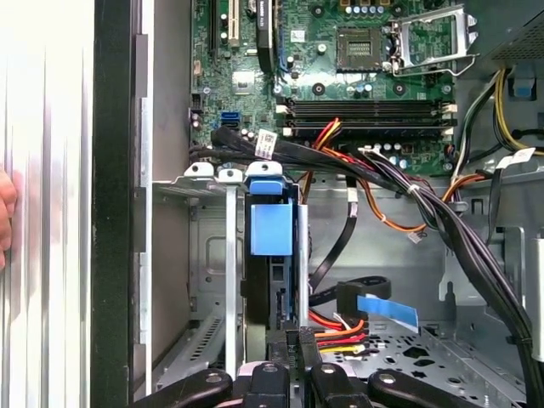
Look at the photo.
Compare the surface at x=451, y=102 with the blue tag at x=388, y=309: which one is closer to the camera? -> blue tag at x=388, y=309
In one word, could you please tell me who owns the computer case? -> Unknown
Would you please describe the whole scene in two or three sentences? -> The photo looks into an open metal computer case, with a green circuit board at the top and a thick bundle of dark cables running across and down the right side. A bright blue piece sits near the middle, and black gripper parts reach in from the bottom edge. At the far left, part of a hand is visible beside a pale, ridged surface.
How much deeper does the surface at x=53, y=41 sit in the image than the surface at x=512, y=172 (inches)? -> 4.5
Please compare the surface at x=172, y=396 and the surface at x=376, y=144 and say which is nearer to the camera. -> surface at x=172, y=396
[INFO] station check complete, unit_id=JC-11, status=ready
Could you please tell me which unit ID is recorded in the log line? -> The unit ID recorded in the log line is JC-11.
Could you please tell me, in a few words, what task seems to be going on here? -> Assembling or servicing a computer.
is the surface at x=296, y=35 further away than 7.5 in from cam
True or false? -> true
